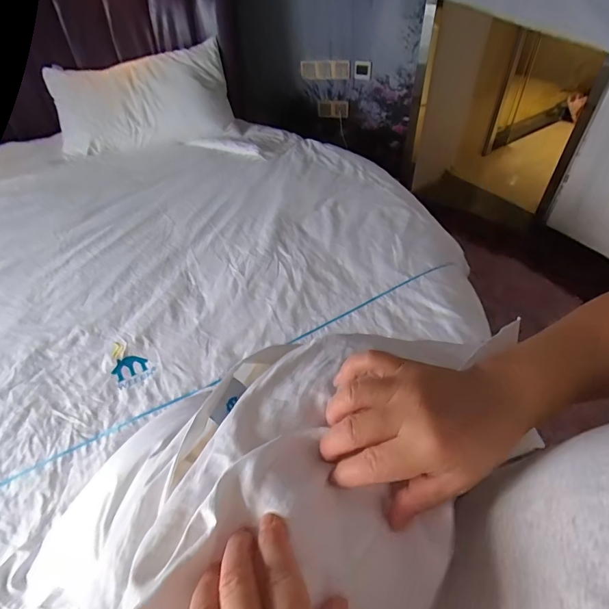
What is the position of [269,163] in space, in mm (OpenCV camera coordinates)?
(-131, -521, 1412)

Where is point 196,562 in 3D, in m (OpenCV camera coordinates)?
(-0.058, 0.138, 0.203)

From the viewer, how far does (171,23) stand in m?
1.469

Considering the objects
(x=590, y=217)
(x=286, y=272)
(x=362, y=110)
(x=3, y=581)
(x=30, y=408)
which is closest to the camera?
(x=3, y=581)

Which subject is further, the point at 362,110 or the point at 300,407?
the point at 362,110

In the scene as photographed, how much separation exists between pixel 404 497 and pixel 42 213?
1398 millimetres

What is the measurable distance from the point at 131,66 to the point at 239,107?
44.7 cm

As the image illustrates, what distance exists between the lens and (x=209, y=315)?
96.0 centimetres

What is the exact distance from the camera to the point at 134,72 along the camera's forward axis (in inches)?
55.63

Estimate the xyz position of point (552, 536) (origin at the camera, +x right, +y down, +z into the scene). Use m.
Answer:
(0.118, 0.110, 0.181)

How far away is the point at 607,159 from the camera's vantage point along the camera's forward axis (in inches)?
50.23

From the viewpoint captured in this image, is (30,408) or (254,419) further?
(30,408)

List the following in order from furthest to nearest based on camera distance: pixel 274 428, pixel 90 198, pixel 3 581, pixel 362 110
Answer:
pixel 362 110, pixel 90 198, pixel 3 581, pixel 274 428

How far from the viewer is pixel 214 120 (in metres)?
1.482

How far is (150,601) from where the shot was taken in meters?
0.191

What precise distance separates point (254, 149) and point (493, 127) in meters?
1.269

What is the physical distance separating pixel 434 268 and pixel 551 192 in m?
0.848

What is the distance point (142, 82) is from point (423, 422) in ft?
5.428

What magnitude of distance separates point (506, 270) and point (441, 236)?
509 millimetres

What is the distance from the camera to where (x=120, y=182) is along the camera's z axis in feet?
4.460

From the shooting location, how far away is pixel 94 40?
144.8cm

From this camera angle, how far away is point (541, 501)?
7.79 inches
